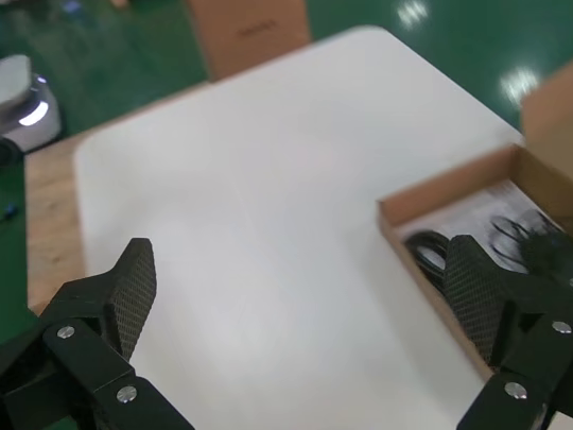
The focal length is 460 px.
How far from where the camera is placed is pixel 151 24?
2750 millimetres

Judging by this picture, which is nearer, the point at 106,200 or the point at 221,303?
the point at 221,303

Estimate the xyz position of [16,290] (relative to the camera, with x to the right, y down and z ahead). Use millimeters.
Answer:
(-935, 261, 1563)

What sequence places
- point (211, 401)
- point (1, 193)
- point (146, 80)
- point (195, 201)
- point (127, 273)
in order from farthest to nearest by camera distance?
point (146, 80) > point (1, 193) > point (195, 201) > point (211, 401) > point (127, 273)

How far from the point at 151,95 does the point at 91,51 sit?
0.776m

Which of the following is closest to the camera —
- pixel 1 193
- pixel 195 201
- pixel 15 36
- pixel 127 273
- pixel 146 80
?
pixel 127 273

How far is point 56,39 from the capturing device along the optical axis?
2940 mm

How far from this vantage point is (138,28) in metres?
2.760

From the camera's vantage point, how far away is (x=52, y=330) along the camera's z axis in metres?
0.097

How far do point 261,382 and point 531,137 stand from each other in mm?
386

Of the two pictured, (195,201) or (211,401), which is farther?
(195,201)

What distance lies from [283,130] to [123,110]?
5.777 ft

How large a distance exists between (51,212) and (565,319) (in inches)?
69.06

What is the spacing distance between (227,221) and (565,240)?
379mm

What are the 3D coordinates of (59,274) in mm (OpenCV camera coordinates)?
(-707, 186, 1416)

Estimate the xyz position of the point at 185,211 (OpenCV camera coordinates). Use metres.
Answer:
(-0.140, -0.004, 0.634)

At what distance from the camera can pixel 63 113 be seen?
7.719ft

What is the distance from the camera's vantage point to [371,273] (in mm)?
507

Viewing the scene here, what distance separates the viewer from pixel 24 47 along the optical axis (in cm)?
299.0

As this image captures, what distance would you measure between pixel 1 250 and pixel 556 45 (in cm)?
222.6

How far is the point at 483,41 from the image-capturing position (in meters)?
1.880

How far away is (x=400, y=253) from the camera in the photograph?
0.490 metres

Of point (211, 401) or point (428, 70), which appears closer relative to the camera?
point (211, 401)
